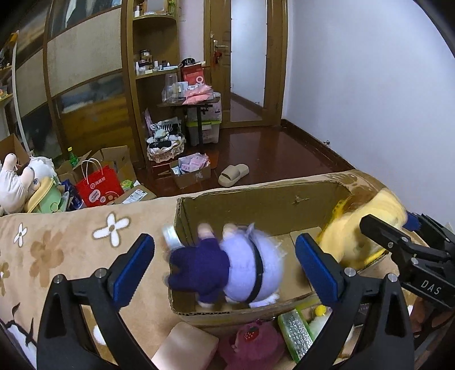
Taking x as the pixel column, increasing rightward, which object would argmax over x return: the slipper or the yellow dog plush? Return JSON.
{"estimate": "the yellow dog plush"}
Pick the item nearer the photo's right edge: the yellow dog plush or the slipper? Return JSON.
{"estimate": "the yellow dog plush"}
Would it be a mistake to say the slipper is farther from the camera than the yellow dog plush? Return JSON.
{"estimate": "no"}
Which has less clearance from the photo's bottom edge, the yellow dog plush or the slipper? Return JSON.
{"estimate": "the yellow dog plush"}
